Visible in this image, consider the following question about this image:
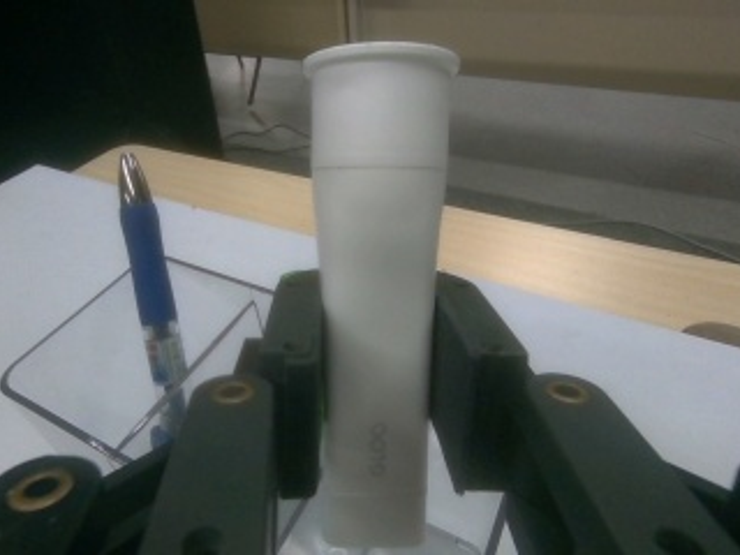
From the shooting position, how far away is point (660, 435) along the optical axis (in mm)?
221

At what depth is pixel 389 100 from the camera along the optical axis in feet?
0.257

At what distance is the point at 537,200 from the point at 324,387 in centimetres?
163.7

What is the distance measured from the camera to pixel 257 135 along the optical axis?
1.981 metres

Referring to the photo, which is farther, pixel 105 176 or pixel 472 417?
pixel 105 176

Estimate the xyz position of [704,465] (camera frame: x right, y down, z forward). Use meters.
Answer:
(0.133, 0.075, 0.211)

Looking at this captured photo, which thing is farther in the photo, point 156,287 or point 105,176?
point 105,176

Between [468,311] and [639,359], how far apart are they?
7.99 inches

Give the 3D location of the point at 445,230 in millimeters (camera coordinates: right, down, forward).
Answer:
(54, -35, 373)

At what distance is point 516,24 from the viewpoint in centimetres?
138.3

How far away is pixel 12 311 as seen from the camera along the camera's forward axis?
0.294 metres

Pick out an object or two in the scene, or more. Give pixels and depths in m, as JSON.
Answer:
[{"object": "upright white tube", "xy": [378, 232], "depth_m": 0.082}]

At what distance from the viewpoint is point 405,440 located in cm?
9.0

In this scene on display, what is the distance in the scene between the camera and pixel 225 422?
61 mm

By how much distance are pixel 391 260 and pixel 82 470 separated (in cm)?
5.3

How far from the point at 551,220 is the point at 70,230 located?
4.607ft

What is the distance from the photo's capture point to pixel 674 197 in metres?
1.589

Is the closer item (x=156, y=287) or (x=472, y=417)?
(x=472, y=417)
